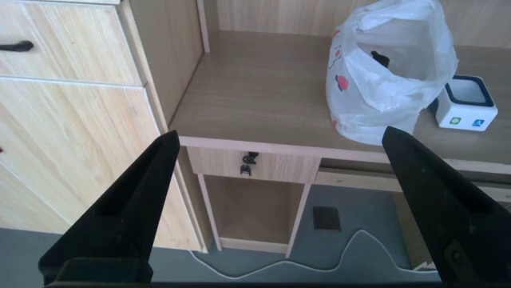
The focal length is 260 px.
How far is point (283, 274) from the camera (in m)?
1.001
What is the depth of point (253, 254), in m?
1.041
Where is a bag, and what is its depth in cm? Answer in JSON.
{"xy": [392, 76], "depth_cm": 39.4}
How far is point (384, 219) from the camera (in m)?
1.150
